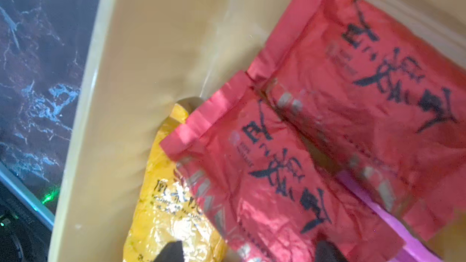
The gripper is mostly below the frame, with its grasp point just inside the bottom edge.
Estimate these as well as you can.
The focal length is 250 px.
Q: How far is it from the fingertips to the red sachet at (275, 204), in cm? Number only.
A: 2
